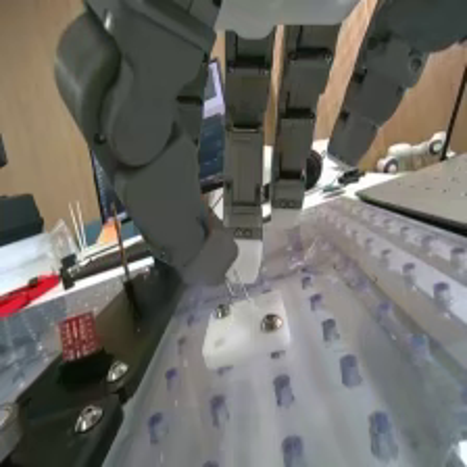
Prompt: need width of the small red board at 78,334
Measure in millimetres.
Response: 18 mm

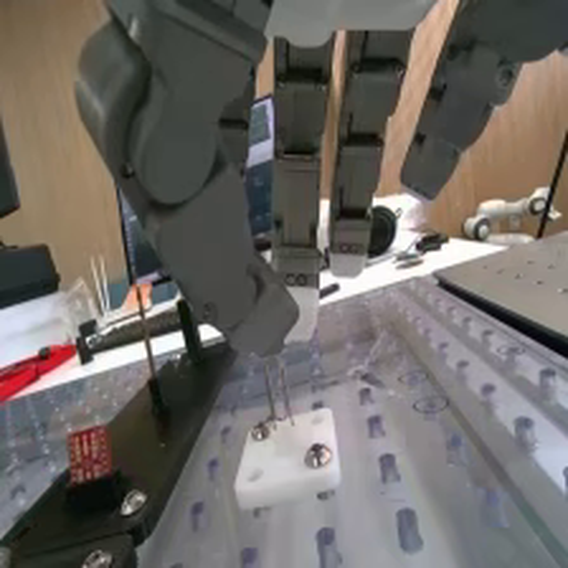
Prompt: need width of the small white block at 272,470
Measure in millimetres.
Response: 38 mm

